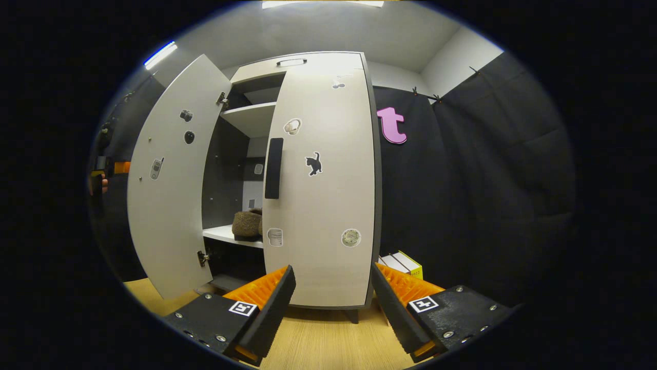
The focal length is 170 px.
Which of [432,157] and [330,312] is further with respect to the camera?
[432,157]

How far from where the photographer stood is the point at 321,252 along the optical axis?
350 millimetres

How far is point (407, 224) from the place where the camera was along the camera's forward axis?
766 mm

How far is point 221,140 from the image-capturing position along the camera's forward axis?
1.636 ft

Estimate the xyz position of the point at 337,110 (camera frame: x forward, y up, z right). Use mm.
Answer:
(379, 229, 22)

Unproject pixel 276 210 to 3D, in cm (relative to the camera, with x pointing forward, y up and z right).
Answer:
(36.0, -5.5, -12.0)

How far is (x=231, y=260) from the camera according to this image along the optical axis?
1.778ft

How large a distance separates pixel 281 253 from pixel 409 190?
71.8 centimetres

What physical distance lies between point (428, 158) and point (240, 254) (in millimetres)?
1130

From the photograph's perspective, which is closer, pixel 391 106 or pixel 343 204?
pixel 343 204

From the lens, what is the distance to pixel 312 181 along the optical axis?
1.191ft

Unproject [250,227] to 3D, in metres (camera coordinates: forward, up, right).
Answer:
(0.398, -0.118, -0.215)

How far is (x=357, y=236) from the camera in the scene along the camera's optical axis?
35.0 centimetres

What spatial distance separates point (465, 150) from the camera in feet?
2.107

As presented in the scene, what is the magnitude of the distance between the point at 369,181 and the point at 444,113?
3.171ft

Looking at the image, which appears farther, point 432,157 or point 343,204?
point 432,157

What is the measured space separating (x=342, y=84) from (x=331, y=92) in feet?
0.171

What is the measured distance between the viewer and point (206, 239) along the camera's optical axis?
40.6 cm

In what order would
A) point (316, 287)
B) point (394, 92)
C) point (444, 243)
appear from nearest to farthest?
point (316, 287) → point (444, 243) → point (394, 92)

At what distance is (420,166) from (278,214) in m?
0.792

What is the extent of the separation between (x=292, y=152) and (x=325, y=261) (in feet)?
0.975

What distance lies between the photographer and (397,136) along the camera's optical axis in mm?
850

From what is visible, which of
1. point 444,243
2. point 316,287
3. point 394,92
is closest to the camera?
point 316,287
